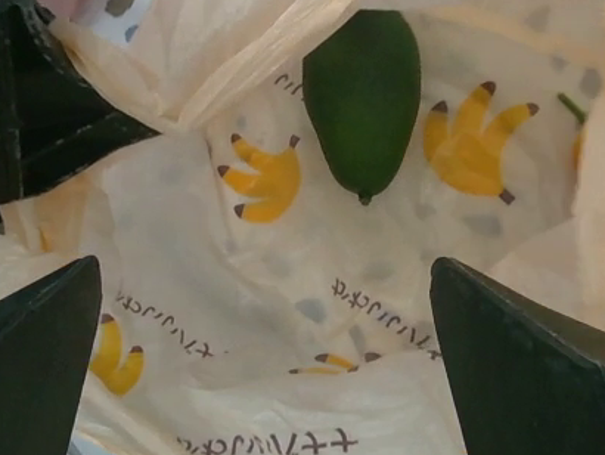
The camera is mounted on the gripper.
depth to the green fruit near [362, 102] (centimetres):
28.2
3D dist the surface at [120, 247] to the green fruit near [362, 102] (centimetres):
18.5
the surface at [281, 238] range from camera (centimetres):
33.0
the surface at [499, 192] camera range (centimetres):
29.5
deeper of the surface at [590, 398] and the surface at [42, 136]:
surface at [42, 136]
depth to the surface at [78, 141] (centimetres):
22.8
